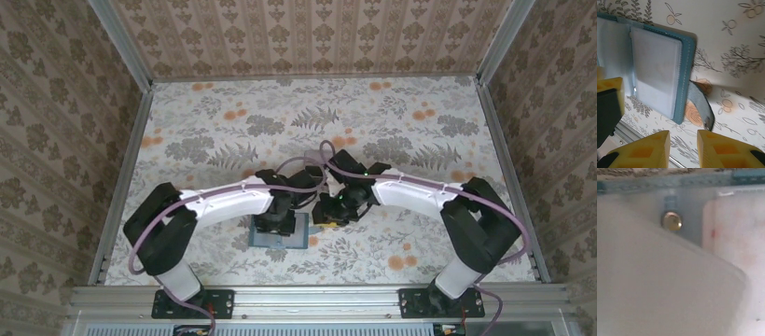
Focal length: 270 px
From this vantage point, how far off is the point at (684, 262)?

9.5 centimetres.

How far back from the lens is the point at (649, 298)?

9.6 centimetres.

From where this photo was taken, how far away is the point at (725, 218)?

9.8 centimetres.

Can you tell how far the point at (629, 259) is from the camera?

9.5 centimetres.

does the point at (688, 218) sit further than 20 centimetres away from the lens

Nope.

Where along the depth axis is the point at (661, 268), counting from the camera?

9.5 centimetres.

